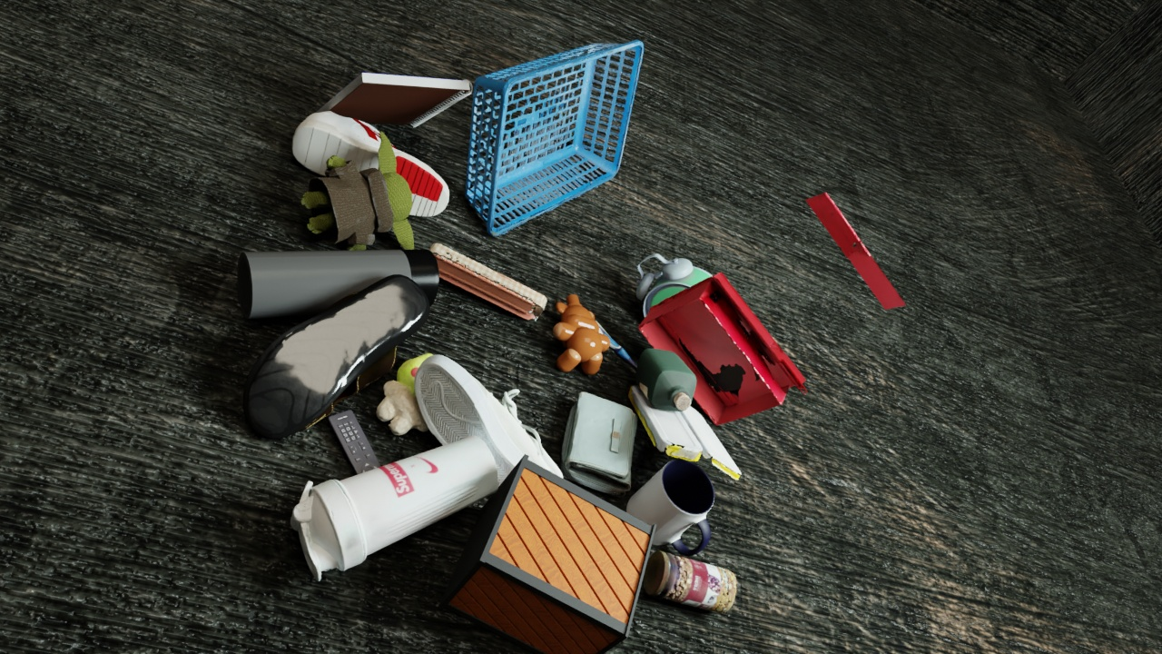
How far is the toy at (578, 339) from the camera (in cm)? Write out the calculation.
Edges: (570, 294), (570, 371)
Physical span parallel to the image plane ≈ 11.5 cm
Apparent span = 371 - 294 = 77 px
Focal length ≈ 830 px
Distance from the camera = focal length · physical span / apparent span = 830 · 11.5 / 77 = 124.0 cm
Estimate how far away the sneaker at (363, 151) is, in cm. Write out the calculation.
Edges: (296, 128), (449, 196)
Physical span parallel to the image plane ≈ 25.3 cm
Apparent span = √((449 - 296)² + (196 - 128)²) = 167 px
Distance from the camera = focal length · physical span / apparent span = 830 · 25.3 / 167 = 125.7 cm
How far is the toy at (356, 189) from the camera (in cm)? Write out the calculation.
Edges: (330, 157), (412, 249)
Physical span parallel to the image plane ≈ 17.3 cm
Apparent span = √((412 - 330)² + (249 - 157)²) = 123 px
Distance from the camera = focal length · physical span / apparent span = 830 · 17.3 / 123 = 116.7 cm
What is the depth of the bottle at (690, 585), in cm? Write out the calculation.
Edges: (646, 570), (736, 594)
Physical span parallel to the image plane ≈ 11.9 cm
Apparent span = √((736 - 646)² + (594 - 570)²) = 93 px
Distance from the camera = focal length · physical span / apparent span = 830 · 11.9 / 93 = 106.2 cm
